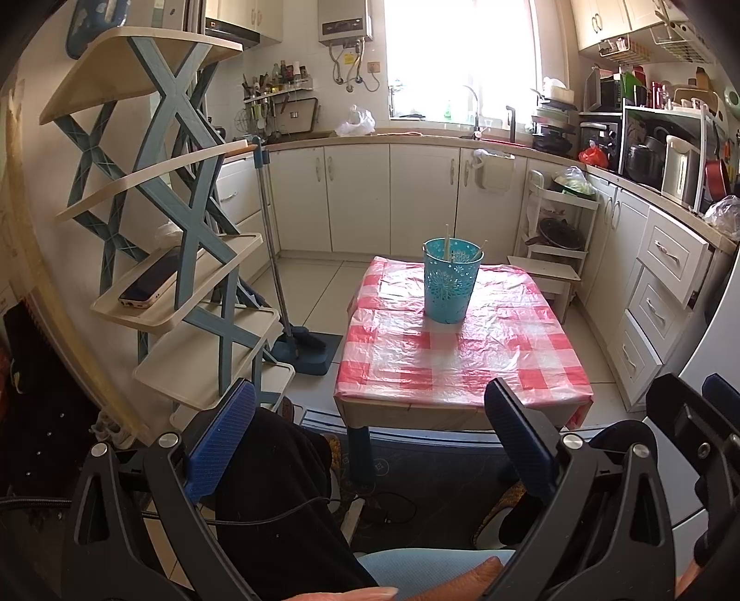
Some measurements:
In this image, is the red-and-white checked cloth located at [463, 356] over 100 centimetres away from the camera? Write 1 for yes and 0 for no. 0
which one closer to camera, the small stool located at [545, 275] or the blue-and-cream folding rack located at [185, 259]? the blue-and-cream folding rack
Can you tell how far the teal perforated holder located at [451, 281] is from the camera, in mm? 558 millimetres
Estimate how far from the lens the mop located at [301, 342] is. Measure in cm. 107.3 centimetres
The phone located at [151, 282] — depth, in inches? 12.7 inches
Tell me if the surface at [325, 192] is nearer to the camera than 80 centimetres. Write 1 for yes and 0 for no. 0
